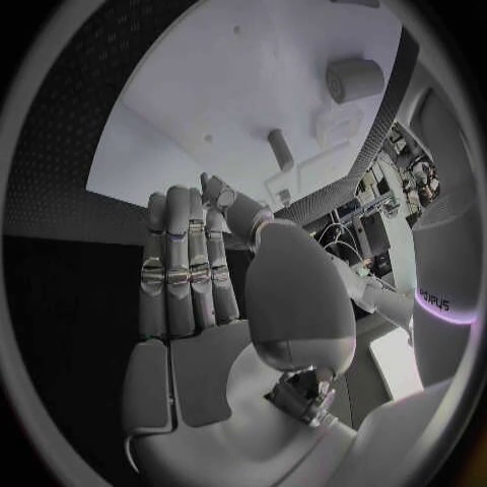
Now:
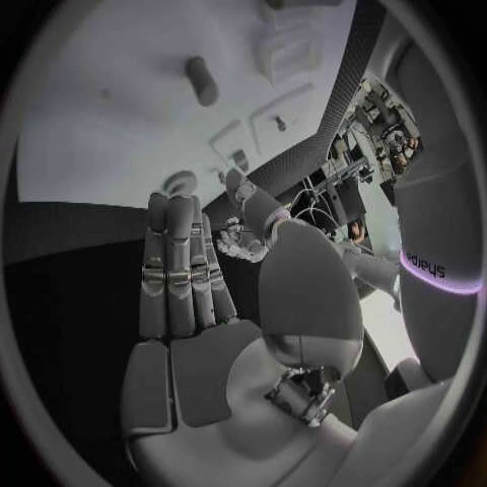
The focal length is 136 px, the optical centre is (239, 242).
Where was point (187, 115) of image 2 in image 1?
[256, 162]
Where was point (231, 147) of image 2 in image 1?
[280, 187]
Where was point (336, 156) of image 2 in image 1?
[363, 189]
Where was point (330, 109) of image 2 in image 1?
[360, 156]
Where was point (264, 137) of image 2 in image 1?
[305, 180]
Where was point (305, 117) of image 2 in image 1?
[340, 164]
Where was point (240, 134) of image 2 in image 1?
[289, 177]
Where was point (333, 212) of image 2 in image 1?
[358, 245]
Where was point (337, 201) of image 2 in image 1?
[362, 234]
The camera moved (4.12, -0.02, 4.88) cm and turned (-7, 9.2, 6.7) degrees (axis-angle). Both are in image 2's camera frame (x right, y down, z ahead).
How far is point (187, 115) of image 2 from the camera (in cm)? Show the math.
Same point in image 1: (256, 162)
Lens distortion: too large to triangulate
Depth by eye ≈ 11.8 cm
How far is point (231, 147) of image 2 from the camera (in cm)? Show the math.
Same point in image 1: (280, 187)
Lens distortion: too large to triangulate
Depth by eye ≈ 20.8 cm
